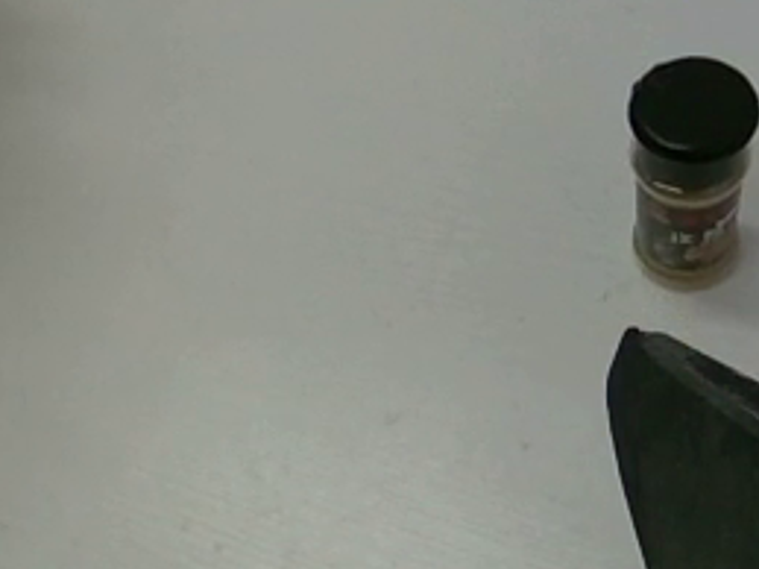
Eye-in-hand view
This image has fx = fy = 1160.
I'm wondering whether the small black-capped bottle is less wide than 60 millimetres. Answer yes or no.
yes

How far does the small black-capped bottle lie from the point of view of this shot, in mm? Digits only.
373

